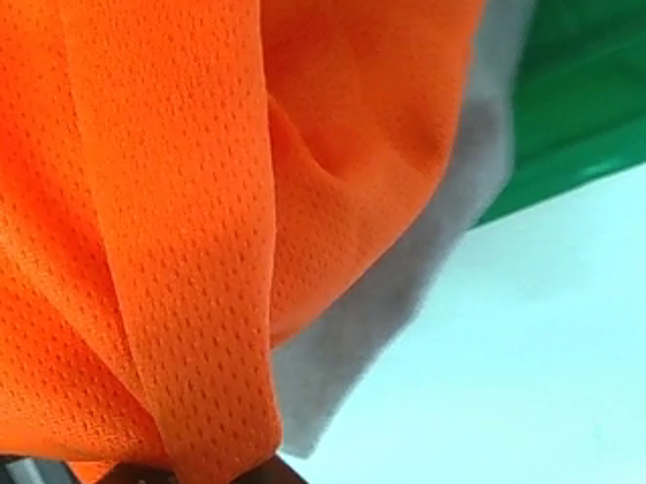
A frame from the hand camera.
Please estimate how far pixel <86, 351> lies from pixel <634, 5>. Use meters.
around 0.202m
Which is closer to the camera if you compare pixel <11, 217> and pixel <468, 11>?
pixel <11, 217>
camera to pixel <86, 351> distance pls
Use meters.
around 0.098m
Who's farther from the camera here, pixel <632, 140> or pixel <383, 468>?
pixel <383, 468>
